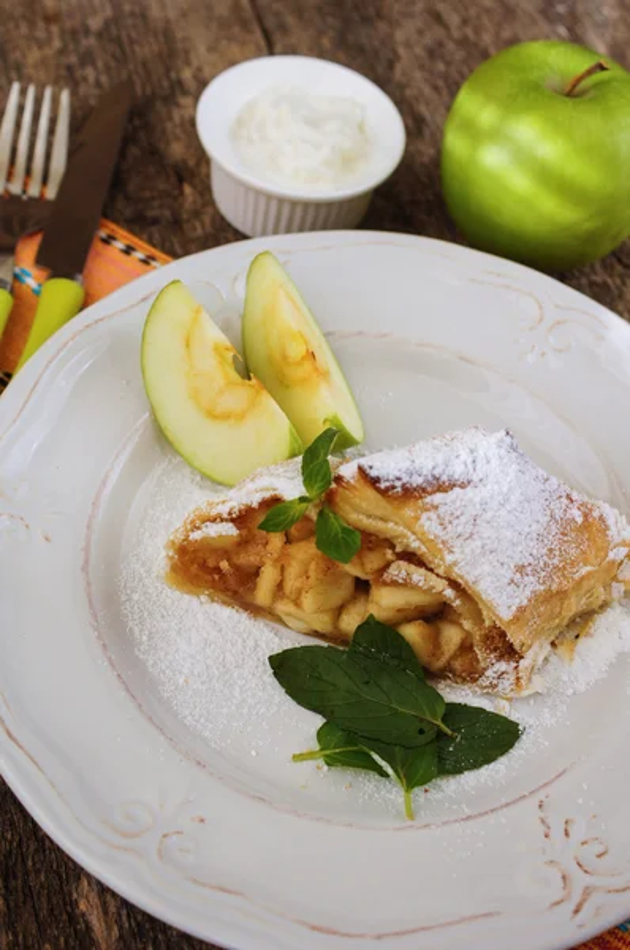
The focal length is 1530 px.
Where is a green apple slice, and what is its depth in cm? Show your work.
Pixel: (208, 393)
Opposite edges: (154, 301), (255, 467)
Size in pixels = sqrt((255 - 154)^2 + (467 - 301)^2) = 194 px
True size: about 6.6 cm
Distance = focal length * true size / size in pixels = 1530 * 6.6 / 194 = 52.1 cm
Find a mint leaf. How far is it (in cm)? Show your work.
Pixel: (360, 694)
Opposite edges: (269, 659), (440, 725)
Size in pixels = sqrt((440 - 269)^2 + (725 - 659)^2) = 183 px
True size: about 5.5 cm
Distance = focal length * true size / size in pixels = 1530 * 5.5 / 183 = 46.0 cm
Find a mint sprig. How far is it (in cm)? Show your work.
Pixel: (387, 711)
Opposite edges: (269, 657), (494, 759)
Size in pixels = sqrt((494 - 269)^2 + (759 - 657)^2) = 247 px
True size: about 7.4 cm
Distance = focal length * true size / size in pixels = 1530 * 7.4 / 247 = 45.8 cm
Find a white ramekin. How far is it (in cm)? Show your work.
Pixel: (292, 201)
Opposite edges: (204, 149), (404, 146)
Size in pixels = sqrt((404 - 204)^2 + (149 - 146)^2) = 200 px
True size: about 7.7 cm
Distance = focal length * true size / size in pixels = 1530 * 7.7 / 200 = 58.9 cm
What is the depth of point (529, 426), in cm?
54.5
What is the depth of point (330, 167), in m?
0.580
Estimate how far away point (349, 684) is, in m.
0.462
